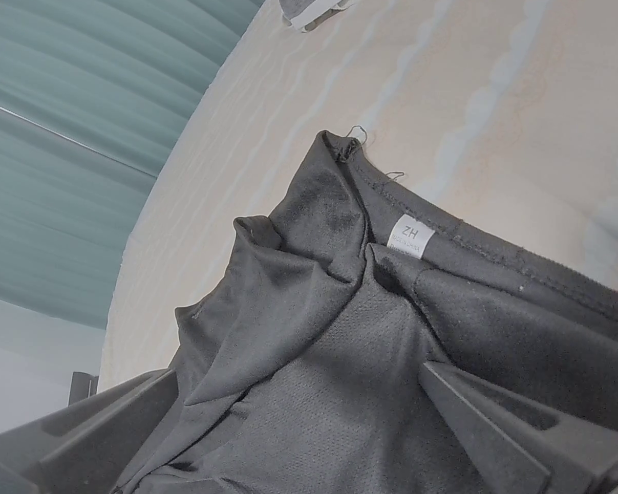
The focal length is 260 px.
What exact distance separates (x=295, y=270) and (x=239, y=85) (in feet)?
1.791

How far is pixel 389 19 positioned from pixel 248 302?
0.890 feet

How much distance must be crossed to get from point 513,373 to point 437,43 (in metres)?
0.193

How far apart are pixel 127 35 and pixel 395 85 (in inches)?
64.32

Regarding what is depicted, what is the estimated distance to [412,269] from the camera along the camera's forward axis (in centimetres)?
10.6

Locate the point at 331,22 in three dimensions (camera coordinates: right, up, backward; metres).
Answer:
(0.034, 0.289, -0.278)

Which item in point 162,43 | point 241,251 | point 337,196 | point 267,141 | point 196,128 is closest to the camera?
point 337,196

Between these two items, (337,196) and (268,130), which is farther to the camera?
(268,130)

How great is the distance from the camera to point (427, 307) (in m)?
0.100

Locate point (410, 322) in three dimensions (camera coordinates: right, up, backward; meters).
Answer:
(0.041, -0.030, -0.101)

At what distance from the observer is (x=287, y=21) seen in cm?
41.4

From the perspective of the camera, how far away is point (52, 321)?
166.3 cm

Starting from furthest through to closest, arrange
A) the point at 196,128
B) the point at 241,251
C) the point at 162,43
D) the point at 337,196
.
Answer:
the point at 162,43, the point at 196,128, the point at 241,251, the point at 337,196

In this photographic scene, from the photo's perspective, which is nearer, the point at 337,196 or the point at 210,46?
the point at 337,196

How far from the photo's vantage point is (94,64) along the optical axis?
3.190 ft

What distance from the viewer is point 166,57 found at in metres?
1.130

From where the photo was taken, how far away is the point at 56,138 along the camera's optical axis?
42.77 inches

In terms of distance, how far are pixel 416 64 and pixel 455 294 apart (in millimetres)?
155

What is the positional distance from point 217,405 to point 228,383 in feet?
0.100

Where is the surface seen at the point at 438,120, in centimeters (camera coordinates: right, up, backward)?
(7.1, 6.8, -12.9)

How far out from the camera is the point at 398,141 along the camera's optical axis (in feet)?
0.477

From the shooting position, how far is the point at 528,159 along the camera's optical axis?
0.089 metres

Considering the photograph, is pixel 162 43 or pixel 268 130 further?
pixel 162 43
